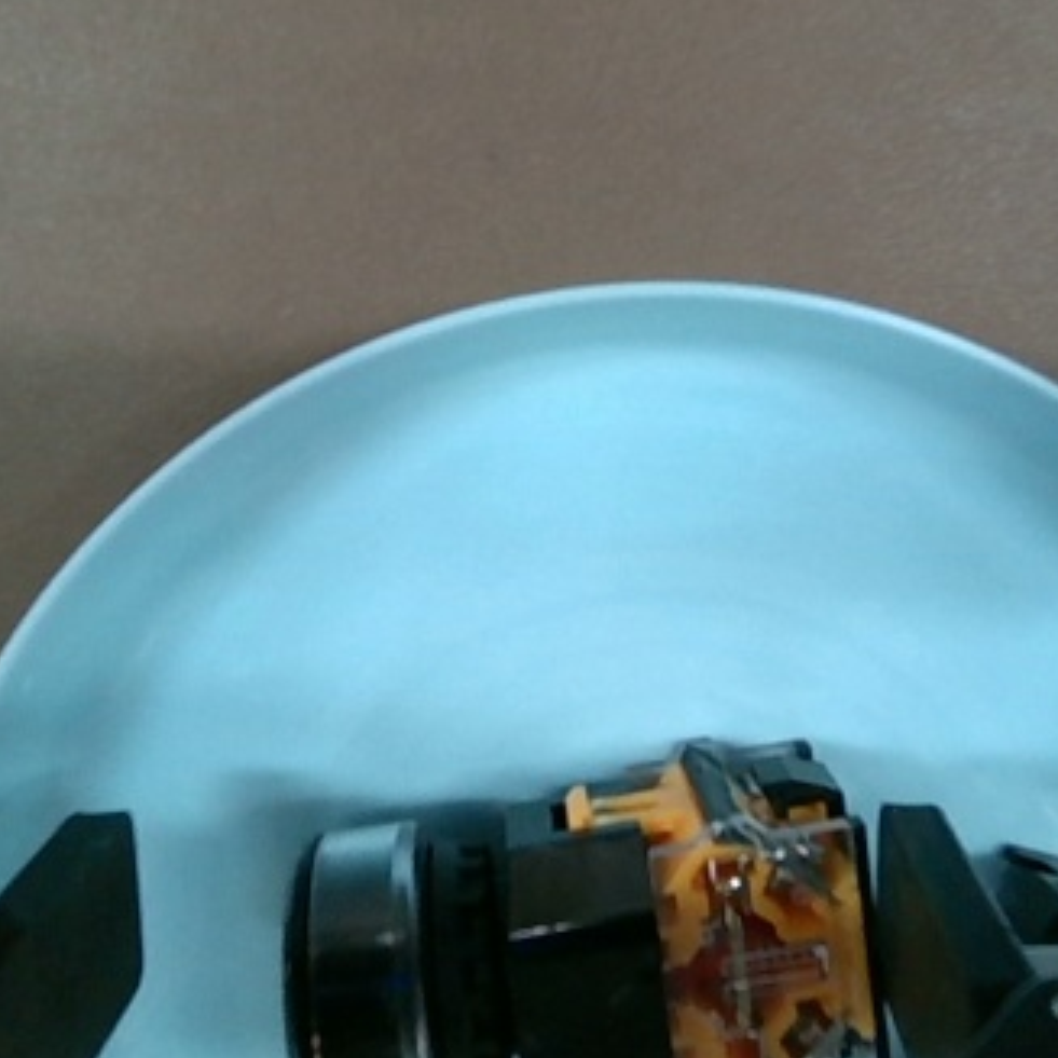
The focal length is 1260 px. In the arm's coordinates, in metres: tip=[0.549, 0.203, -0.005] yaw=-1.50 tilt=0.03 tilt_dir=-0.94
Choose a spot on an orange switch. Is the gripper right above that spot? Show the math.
Orange switch: pixel (584, 965)
Spot straight below the gripper: (514, 833)
Error right in the picture ≈ 0.009 m
Error up in the picture ≈ 0.001 m
Picture right, in the arm's axes = (cos(yaw), sin(yaw)) = (cos(-1.50), sin(-1.50)) = (0.071, -0.997)
Picture up, in the arm's axes = (-sin(yaw), cos(yaw)) = (0.997, 0.071)
Move = error right × picture right + error up × picture up = 0.009 × (0.071, -0.997) + 0.001 × (0.997, 0.071) = (0.002, -0.009) m
Goal = tip + move = (0.549, 0.203) + (0.002, -0.009) = (0.551, 0.194) m
Distance to move = √(0.002² + (-0.009)²) = 0.009 m
Lined up (within 0.02 m)? 0.009 < 0.02, so yes
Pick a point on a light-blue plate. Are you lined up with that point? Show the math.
Light-blue plate: pixel (651, 545)
Spot straight below the gripper: (514, 833)
Error right in the picture ≈ 0.020 m
Error up in the picture ≈ 0.037 m
Picture right, in the arm's axes = (cos(yaw), sin(yaw)) = (cos(-1.50), sin(-1.50)) = (0.071, -0.997)
Picture up, in the arm's axes = (-sin(yaw), cos(yaw)) = (0.997, 0.071)
Move = error right × picture right + error up × picture up = 0.020 × (0.071, -0.997) + 0.037 × (0.997, 0.071) = (0.038, -0.017) m
Goal = tip + move = (0.549, 0.203) + (0.038, -0.017) = (0.587, 0.186) m
Distance to move = √(0.038² + (-0.017)²) = 0.042 m
Lined up (within 0.02 m)? 0.042 ≥ 0.02, so no
